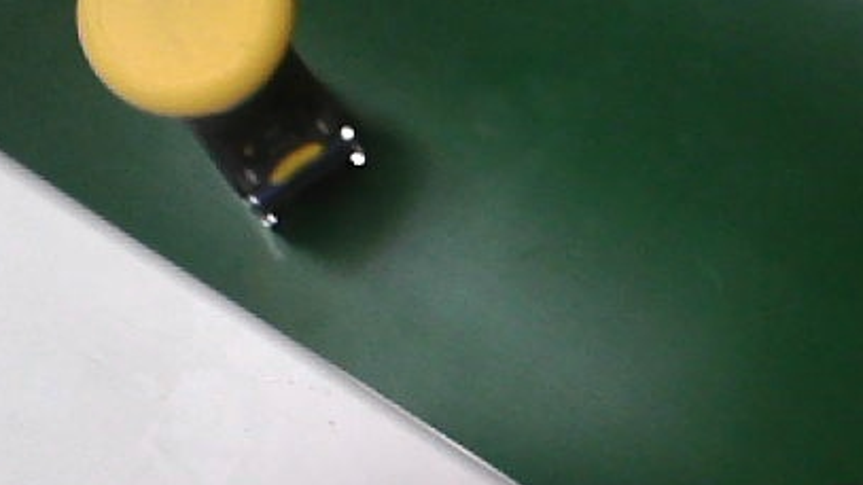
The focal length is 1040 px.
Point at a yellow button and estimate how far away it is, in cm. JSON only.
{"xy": [185, 13], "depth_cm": 17.4}
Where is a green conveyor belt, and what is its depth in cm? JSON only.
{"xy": [702, 238], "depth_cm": 24.8}
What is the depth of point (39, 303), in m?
0.319
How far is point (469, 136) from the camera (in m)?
0.254
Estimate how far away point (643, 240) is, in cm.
24.8
